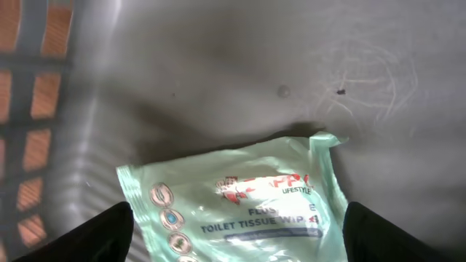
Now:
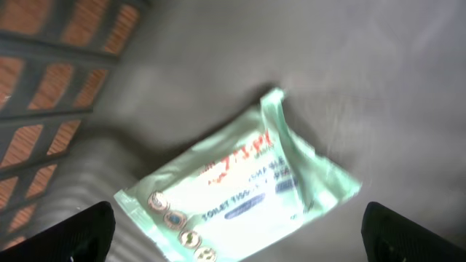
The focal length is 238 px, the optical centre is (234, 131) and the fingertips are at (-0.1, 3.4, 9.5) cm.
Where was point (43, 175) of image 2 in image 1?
[37, 142]
